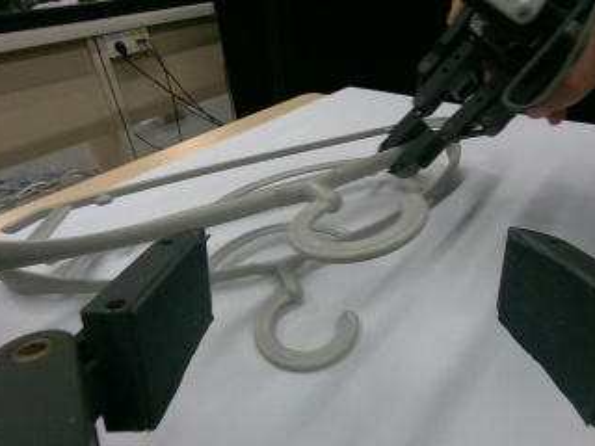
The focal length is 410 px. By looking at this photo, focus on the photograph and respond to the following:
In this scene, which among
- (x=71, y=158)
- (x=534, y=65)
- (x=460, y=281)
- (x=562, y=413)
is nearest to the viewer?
(x=562, y=413)

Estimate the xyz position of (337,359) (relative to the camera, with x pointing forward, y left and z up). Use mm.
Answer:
(232, -23, -79)

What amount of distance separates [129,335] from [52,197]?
0.506 meters

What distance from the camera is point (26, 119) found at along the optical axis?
1460mm

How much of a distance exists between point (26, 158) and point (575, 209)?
1.703 meters

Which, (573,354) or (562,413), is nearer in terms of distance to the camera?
(573,354)

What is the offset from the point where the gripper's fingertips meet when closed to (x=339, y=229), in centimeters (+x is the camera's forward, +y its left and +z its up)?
(22.3, -1.8, 0.2)

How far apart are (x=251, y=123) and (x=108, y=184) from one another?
9.35 inches

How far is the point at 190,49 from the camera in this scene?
1.727 meters

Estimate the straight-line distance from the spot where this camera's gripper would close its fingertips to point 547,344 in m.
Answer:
0.051

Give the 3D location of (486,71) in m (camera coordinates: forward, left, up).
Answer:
(0.255, -0.123, 0.099)

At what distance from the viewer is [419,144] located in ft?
0.861

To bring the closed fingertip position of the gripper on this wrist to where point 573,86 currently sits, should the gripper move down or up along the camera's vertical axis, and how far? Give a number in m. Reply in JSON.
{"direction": "up", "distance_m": 0.096}

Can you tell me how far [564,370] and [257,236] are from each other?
0.269 metres

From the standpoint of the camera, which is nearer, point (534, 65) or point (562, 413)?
point (562, 413)

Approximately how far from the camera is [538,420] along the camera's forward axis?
190mm

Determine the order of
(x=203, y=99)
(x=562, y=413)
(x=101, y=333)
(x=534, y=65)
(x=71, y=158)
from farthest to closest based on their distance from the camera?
(x=71, y=158)
(x=203, y=99)
(x=534, y=65)
(x=562, y=413)
(x=101, y=333)

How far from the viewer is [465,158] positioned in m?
0.432

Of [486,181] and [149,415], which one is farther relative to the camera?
[486,181]

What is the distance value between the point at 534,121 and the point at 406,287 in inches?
14.56

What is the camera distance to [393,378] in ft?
0.723

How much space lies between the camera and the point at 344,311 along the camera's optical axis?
260 millimetres

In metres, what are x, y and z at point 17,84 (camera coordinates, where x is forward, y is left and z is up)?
(1.402, 0.932, 0.464)

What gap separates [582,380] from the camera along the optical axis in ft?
0.235

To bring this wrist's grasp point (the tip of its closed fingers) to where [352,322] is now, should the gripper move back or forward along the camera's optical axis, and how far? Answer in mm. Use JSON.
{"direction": "forward", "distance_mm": 138}

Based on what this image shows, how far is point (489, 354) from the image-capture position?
0.740ft

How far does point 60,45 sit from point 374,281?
157.7 centimetres
